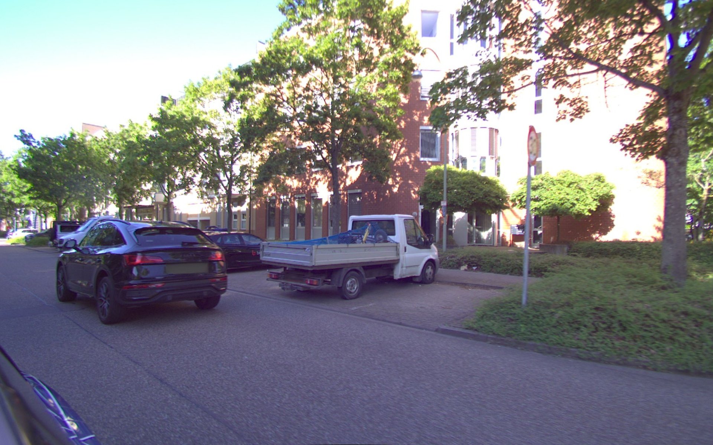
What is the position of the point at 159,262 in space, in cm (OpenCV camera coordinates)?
(-258, 54, 500)

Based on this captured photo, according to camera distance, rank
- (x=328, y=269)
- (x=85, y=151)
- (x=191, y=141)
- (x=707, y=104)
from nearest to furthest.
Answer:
1. (x=328, y=269)
2. (x=707, y=104)
3. (x=191, y=141)
4. (x=85, y=151)

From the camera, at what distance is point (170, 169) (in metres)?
23.5

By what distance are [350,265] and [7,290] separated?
8.04 metres

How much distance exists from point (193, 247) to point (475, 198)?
13059 millimetres

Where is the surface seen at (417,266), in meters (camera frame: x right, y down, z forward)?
(1.81, 1.18, 10.02)

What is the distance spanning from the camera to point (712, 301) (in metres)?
4.87

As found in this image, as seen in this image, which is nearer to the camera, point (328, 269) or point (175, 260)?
point (175, 260)

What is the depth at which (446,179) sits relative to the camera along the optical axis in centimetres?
1448

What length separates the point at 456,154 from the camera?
71.5 feet

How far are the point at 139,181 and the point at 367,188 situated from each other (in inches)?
822

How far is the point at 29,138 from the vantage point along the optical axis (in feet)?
107

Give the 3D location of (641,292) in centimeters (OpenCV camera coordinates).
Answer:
(448, 106, 570)

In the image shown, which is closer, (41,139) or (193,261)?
(193,261)

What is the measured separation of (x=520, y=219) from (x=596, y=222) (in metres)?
3.80

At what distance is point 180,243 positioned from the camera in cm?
521

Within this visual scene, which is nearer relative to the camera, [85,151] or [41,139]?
[85,151]

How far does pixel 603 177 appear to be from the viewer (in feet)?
57.1

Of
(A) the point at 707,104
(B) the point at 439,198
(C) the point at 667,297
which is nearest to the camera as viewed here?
(C) the point at 667,297

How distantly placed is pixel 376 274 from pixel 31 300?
7.44 m

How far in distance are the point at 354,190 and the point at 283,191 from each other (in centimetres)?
697

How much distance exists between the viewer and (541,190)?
17284 mm

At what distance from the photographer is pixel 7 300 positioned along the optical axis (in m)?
7.41
